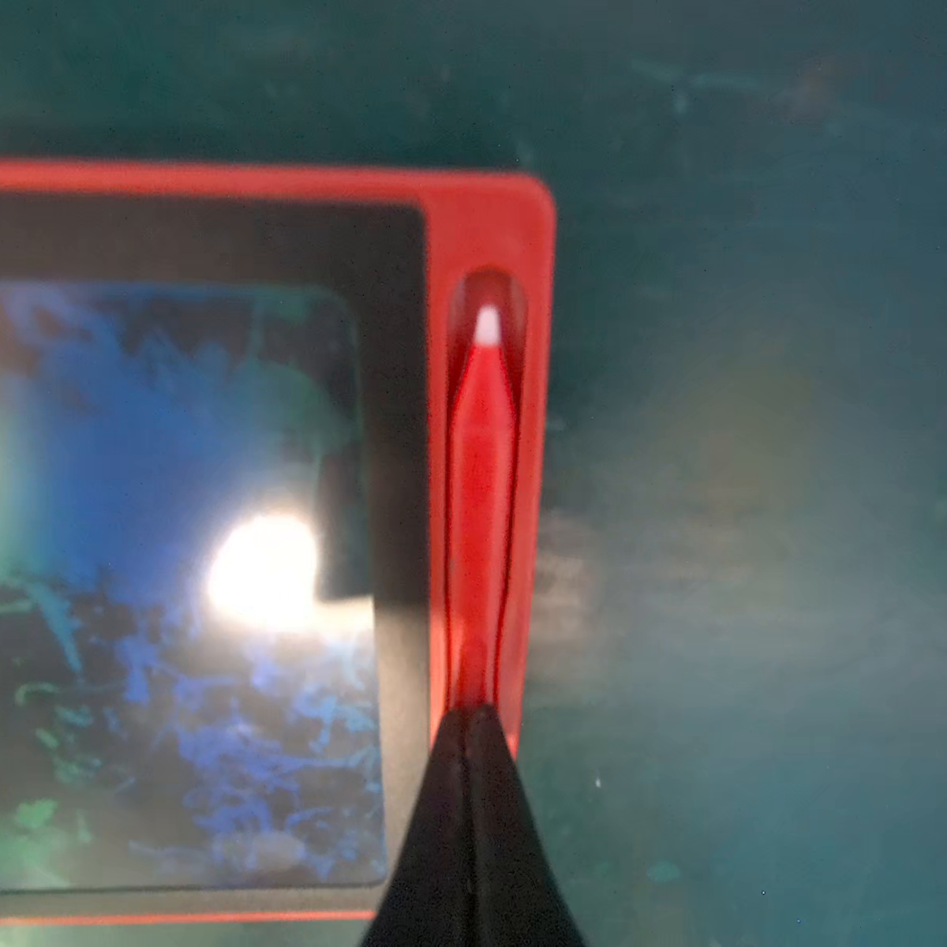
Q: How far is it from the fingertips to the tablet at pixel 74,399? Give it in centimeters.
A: 8.0 cm
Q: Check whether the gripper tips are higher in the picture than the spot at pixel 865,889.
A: yes
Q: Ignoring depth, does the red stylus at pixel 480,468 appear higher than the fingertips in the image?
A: yes
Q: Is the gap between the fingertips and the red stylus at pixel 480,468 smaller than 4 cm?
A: no
